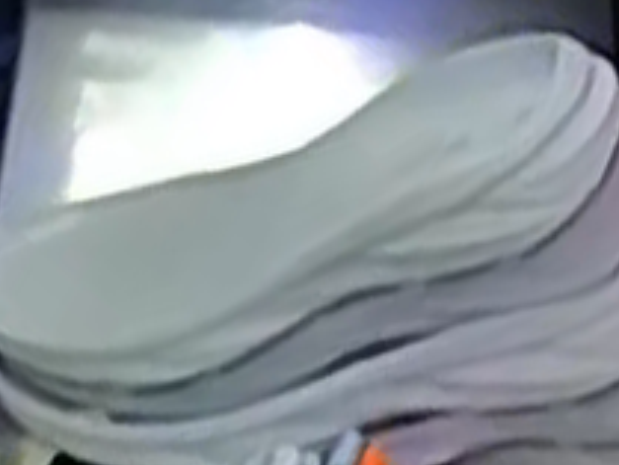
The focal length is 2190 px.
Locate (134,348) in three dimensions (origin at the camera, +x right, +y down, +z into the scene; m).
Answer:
(-0.053, 0.035, 0.663)

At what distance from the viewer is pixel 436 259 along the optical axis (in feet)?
2.11

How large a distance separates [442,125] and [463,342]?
0.218 feet

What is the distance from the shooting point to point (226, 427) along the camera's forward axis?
68.0cm

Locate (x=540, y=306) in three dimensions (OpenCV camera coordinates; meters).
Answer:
(0.070, 0.022, 0.661)

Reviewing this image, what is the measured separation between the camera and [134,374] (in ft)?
2.19

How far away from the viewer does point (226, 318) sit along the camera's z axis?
2.135 feet

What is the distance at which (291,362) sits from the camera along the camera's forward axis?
2.207ft

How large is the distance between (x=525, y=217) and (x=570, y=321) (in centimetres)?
5.0

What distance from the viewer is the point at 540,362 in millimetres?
670

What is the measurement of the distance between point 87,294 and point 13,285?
0.089 ft

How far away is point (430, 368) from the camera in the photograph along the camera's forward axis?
67.3cm

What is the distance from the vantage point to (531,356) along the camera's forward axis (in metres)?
0.67

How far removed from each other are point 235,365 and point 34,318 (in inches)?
2.68

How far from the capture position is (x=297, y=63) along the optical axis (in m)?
2.01

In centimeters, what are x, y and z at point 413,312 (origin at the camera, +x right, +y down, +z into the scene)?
(3.1, 2.4, 66.2)

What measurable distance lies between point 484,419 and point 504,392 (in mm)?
13
